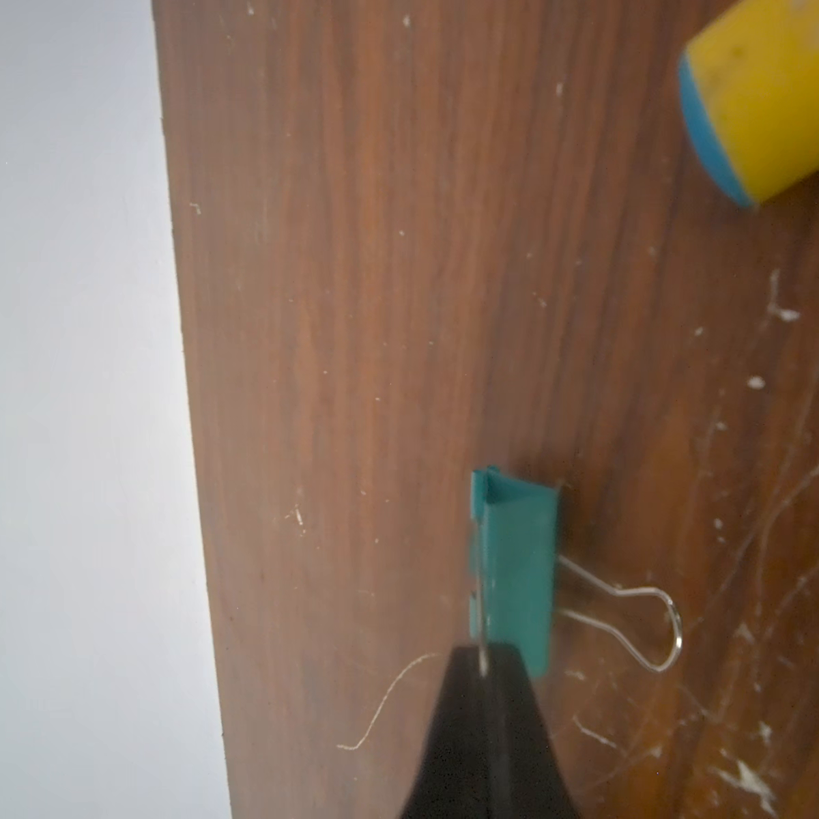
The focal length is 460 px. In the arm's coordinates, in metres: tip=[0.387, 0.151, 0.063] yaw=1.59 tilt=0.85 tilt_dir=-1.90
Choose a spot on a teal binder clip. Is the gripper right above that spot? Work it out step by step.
Teal binder clip: at (504, 612)
Spot straight below the gripper: (588, 586)
Gap right in the image ~ -0.013 m
Gap up in the image ~ -0.006 m
Image right, in the arm's axes = (cos(yaw), sin(yaw)) = (cos(1.59), sin(1.59)) = (-0.019, 1.000)
Image up, in the arm's axes = (-sin(yaw), cos(yaw)) = (-1.000, -0.019)
Move = gap right * image right + gap up * image up = -0.013 * (-0.019, 1.000) + (-0.006) * (-1.000, -0.019) = (0.006, -0.013) m
New position = tip + move = (0.387, 0.151) + (0.006, -0.013) = (0.393, 0.138) m
Distance to move = sqrt(0.006**2 + (-0.013)**2) = 0.014 m
Lined up (within 0.02 m)? 0.014 < 0.02, so yes
